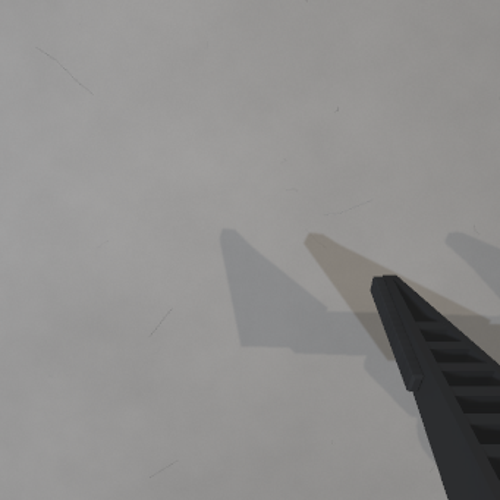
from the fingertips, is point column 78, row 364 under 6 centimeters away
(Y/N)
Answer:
N
